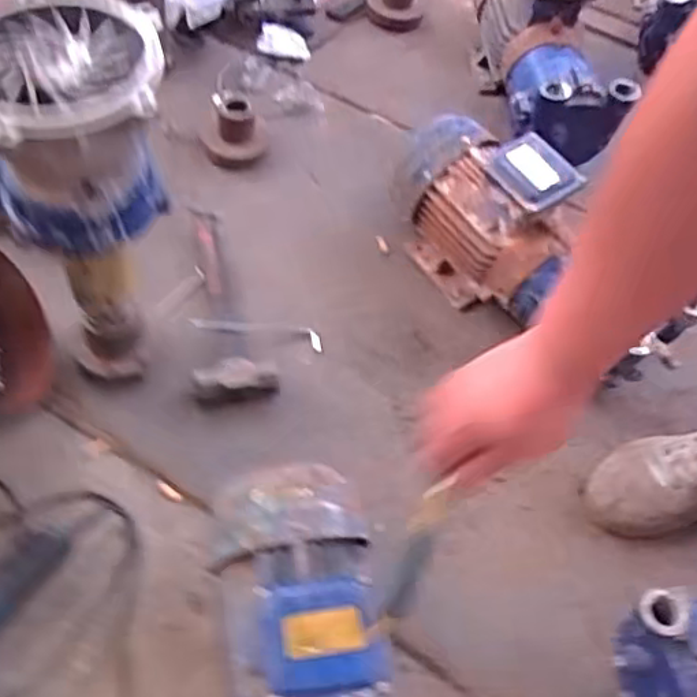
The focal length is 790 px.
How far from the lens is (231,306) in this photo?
3.873ft

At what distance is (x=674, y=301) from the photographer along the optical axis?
1.565 ft

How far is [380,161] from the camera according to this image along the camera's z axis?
1.440 m

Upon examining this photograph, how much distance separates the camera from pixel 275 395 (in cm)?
108.8

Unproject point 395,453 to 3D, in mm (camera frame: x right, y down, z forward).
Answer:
(63, 142, 1073)

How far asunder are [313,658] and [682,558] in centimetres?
56.8

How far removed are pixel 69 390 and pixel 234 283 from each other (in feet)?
0.984

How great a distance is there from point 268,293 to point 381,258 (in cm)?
20.0

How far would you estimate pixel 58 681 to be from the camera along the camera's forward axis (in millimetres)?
852

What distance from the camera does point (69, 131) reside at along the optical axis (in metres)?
0.685

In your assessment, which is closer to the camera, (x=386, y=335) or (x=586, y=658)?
(x=586, y=658)

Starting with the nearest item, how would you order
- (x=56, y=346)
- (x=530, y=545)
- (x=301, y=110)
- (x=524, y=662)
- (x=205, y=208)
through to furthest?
(x=524, y=662)
(x=530, y=545)
(x=56, y=346)
(x=205, y=208)
(x=301, y=110)

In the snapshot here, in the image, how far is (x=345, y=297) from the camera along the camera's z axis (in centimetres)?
123.5

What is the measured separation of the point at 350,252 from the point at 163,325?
1.152 feet

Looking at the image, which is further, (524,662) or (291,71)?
(291,71)

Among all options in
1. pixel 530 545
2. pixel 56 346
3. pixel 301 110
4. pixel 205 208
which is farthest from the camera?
pixel 301 110

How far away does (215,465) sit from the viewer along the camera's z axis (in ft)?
3.381

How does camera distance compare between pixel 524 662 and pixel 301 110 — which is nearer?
pixel 524 662

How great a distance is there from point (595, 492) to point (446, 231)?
43.6 centimetres

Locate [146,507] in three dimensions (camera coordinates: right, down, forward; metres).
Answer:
(-0.258, 0.204, 0.988)

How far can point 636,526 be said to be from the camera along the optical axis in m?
1.027

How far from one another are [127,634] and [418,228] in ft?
2.404

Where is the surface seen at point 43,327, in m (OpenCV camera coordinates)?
(-0.459, -0.032, 1.156)
